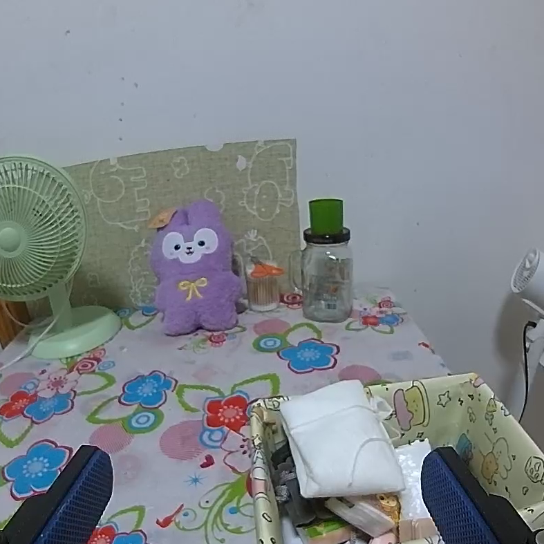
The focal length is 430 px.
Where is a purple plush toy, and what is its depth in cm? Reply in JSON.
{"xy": [190, 256], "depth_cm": 65.1}
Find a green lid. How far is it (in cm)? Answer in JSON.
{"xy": [324, 212], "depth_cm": 60.1}
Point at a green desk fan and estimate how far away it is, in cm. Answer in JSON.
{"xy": [17, 212], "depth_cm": 48.7}
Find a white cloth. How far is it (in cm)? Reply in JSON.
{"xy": [343, 453], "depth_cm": 25.5}
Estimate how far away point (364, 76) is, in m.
0.625
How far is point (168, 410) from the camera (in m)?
0.488
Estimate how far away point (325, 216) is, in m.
0.603
